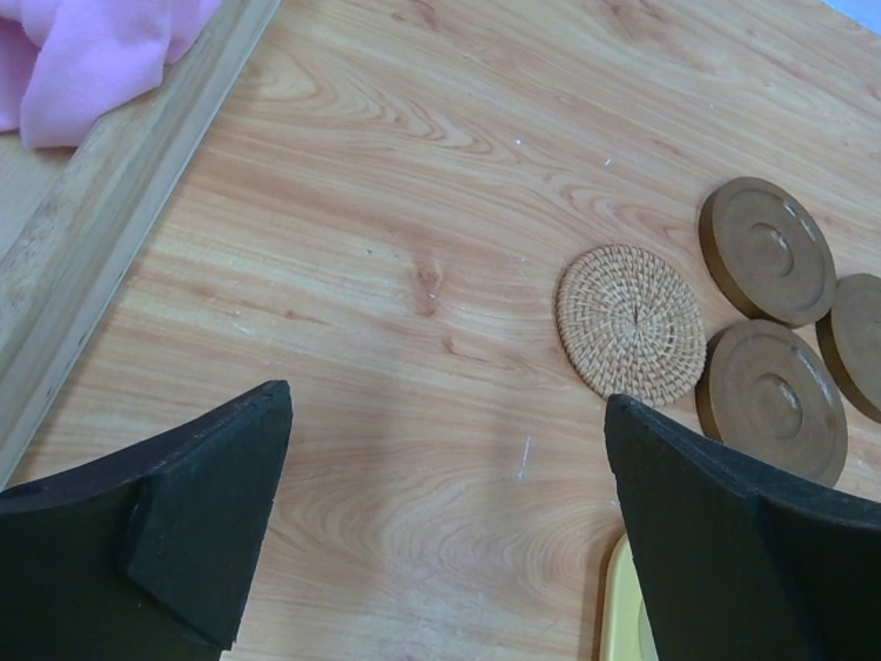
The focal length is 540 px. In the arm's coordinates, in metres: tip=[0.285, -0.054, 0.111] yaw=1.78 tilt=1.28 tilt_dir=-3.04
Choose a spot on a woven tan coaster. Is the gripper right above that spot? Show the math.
Woven tan coaster: pixel (628, 316)
Going straight down, the gripper lands at: (369, 455)
Gap right in the picture: about 0.141 m
Gap up in the picture: about 0.088 m
Picture right, in the arm's axes = (cos(yaw), sin(yaw)) = (cos(1.78), sin(1.78)) = (-0.208, 0.978)
Picture up, in the arm's axes = (-sin(yaw), cos(yaw)) = (-0.978, -0.208)
Move = gap right * picture right + gap up * picture up = 0.141 * (-0.208, 0.978) + 0.088 * (-0.978, -0.208) = (-0.115, 0.120) m
Goal = tip + move = (0.285, -0.054) + (-0.115, 0.120) = (0.170, 0.066) m
Length of the move = sqrt((-0.115)^2 + 0.120^2) = 0.166 m
Lined up (within 0.02 m)? 0.166 >= 0.02, so no
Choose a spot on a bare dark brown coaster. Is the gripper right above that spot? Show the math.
Bare dark brown coaster: pixel (848, 331)
Going straight down, the gripper lands at: (369, 455)
Gap right in the picture: about 0.322 m
Gap up in the picture: about 0.106 m
Picture right, in the arm's axes = (cos(yaw), sin(yaw)) = (cos(1.78), sin(1.78)) = (-0.208, 0.978)
Picture up, in the arm's axes = (-sin(yaw), cos(yaw)) = (-0.978, -0.208)
Move = gap right * picture right + gap up * picture up = 0.322 * (-0.208, 0.978) + 0.106 * (-0.978, -0.208) = (-0.171, 0.293) m
Goal = tip + move = (0.285, -0.054) + (-0.171, 0.293) = (0.114, 0.239) m
Length of the move = sqrt((-0.171)^2 + 0.293^2) = 0.339 m
Lined up (within 0.02 m)? 0.339 >= 0.02, so no
